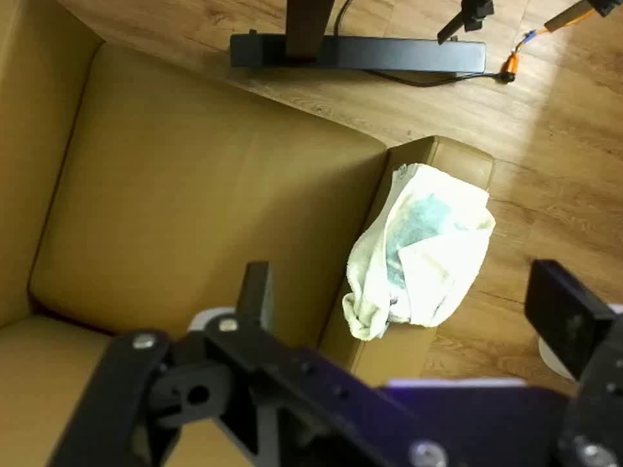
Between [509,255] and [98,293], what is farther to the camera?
[509,255]

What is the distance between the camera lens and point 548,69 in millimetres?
1349

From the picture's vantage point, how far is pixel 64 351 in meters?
0.83

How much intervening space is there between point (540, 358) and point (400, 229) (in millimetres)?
1041

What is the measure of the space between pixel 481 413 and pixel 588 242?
1.54 metres

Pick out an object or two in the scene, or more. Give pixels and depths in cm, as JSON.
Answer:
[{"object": "towel", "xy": [440, 259], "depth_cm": 64.7}]

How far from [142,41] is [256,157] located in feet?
2.20

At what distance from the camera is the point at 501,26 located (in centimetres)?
132.9

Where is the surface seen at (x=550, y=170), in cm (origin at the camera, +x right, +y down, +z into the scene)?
(69.5, -18.4, 138.2)

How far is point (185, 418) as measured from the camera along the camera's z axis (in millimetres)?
108

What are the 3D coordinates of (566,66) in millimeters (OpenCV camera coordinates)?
(723, -475, 1351)

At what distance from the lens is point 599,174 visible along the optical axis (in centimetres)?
139.1

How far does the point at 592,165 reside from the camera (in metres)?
1.39

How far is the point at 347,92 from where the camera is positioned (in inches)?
52.23

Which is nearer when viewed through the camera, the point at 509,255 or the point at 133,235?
the point at 133,235

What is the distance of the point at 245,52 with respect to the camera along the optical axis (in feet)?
4.04

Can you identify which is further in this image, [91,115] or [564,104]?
[564,104]

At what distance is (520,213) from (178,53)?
1.07m
